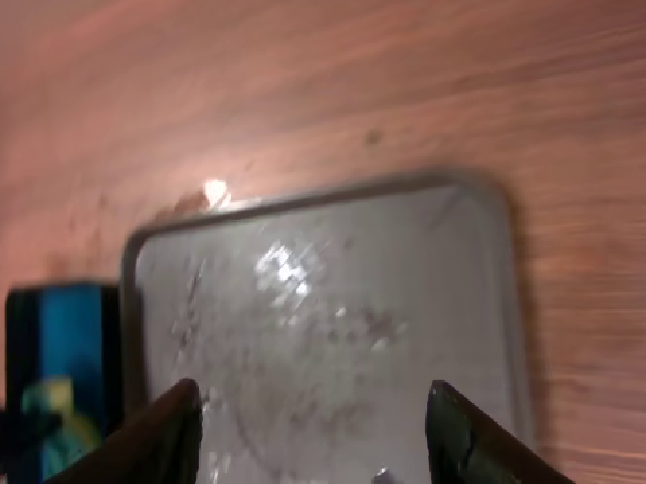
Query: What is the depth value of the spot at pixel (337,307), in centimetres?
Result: 38.9 centimetres, roughly.
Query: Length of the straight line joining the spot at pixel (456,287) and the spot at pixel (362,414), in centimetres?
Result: Best guess: 13.5 centimetres.
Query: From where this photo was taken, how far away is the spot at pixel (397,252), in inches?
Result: Estimated at 14.5 inches.
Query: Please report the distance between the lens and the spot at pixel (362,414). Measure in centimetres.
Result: Approximately 37.3 centimetres.
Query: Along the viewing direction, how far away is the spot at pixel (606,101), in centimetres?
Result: Somewhere near 31.4 centimetres.
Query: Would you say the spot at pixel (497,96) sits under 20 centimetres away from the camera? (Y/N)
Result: N
